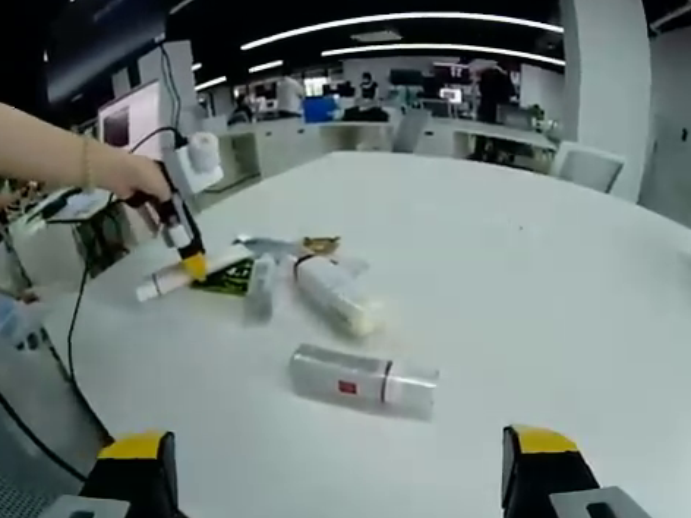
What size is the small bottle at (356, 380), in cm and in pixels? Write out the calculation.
True size ≈ 12.0 cm
Endpoints: (290, 368), (433, 395)
Size in the image = √((433 - 290)² + (395 - 368)²) = 146 px
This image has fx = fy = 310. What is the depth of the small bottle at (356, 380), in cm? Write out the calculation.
Depth = focal length × true size / size in the image = 310 × 12.0 / 146 = 25.5 cm
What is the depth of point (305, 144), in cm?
253.6
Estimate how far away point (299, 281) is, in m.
0.374
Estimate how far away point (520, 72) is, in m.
3.146
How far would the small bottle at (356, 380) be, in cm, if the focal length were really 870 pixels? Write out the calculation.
Depth = focal length × true size / size in the image = 870 × 12.0 / 146 = 71.5 cm
